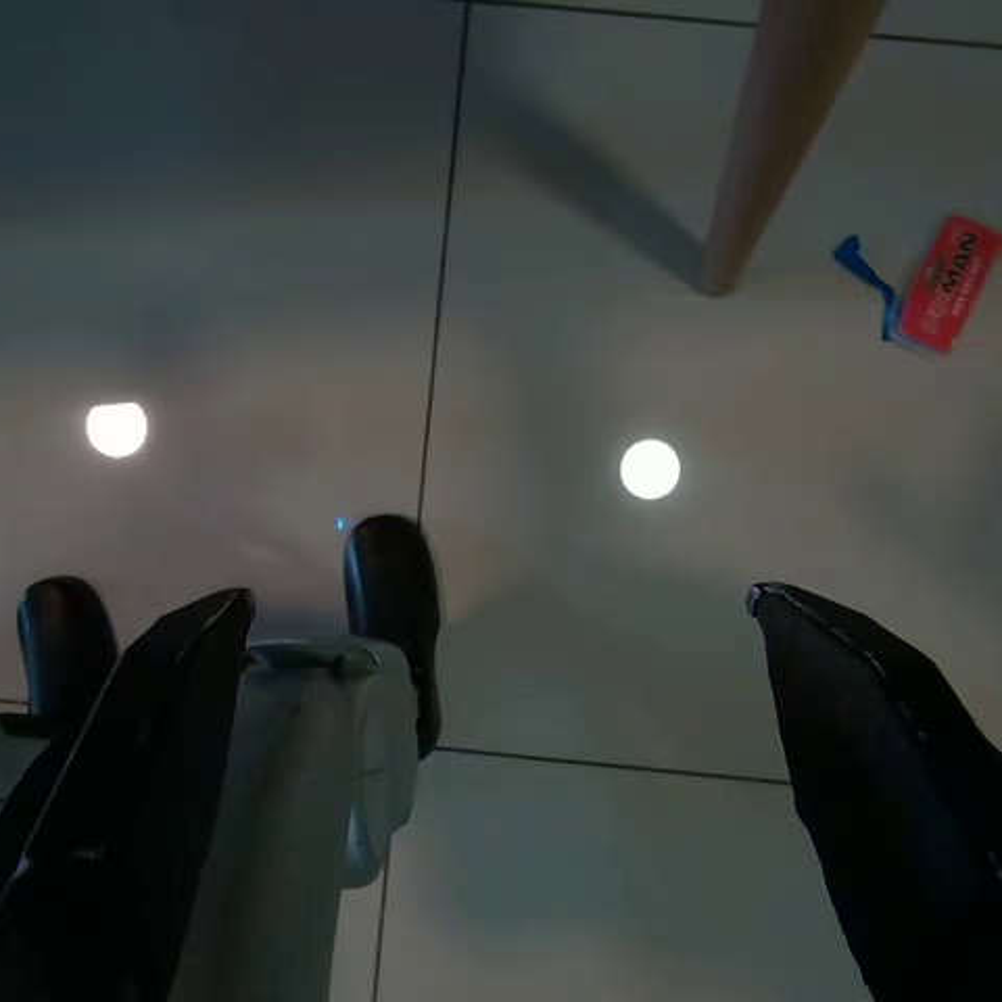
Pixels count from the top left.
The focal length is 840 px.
Test: the red tag width greater than 2.1cm? Format: JSON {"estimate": true}
